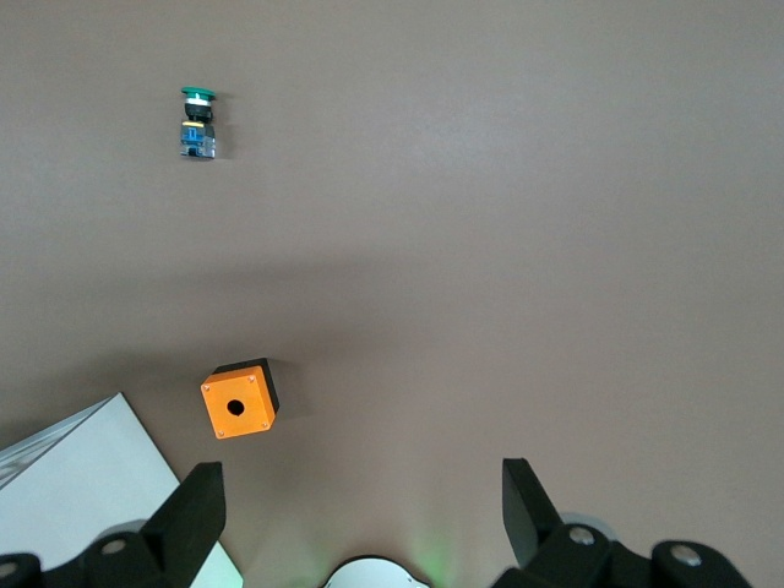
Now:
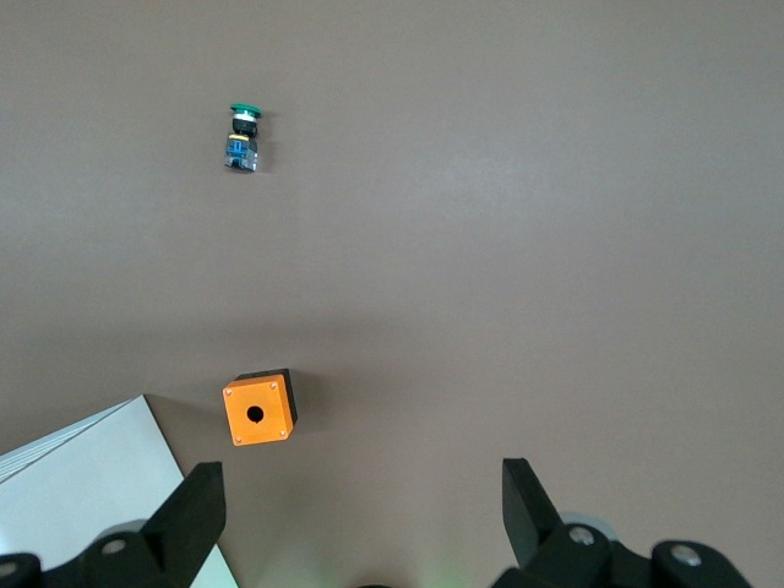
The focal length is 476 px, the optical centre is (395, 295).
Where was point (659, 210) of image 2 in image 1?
[633, 179]
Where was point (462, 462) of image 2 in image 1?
[444, 437]
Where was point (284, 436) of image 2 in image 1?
[267, 427]
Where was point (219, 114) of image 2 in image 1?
[171, 99]
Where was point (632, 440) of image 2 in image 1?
[608, 407]
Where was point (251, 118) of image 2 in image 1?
[205, 102]
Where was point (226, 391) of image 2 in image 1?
[204, 387]
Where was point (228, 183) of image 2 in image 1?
[186, 171]
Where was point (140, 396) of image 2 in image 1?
[118, 393]
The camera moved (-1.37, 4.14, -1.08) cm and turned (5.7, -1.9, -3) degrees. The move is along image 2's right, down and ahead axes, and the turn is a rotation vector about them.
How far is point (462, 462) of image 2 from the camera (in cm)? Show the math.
Match in image 1: (444, 437)
Lens distortion: small
Corrected for the turn = (444, 437) rotated by (-5.7, 1.9, 3) degrees = (453, 494)
Disparity in y = 494 - 462 = 32 px
Pixels from centre = 494 - 295 = 199 px
Depth = (focal length · move down - pixels from centre · move ahead) / disparity = (476 · 4.14 - 199 · (-1.08)) / 32 = (1970.64 - (-214.92)) / 32 = 2185.56 / 32 = 68.3 cm
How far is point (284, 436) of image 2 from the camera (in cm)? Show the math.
Match in image 1: (267, 427)
Lens distortion: small
Corrected for the turn = (267, 427) rotated by (-5.7, 1.9, 3) degrees = (272, 471)
Disparity in y = 471 - 436 = 35 px
Pixels from centre = 471 - 295 = 176 px
Depth = (focal length · move down - pixels from centre · move ahead) / disparity = (476 · 4.14 - 176 · (-1.08)) / 35 = (1970.64 - (-190.08)) / 35 = 2160.72 / 35 = 61.7 cm
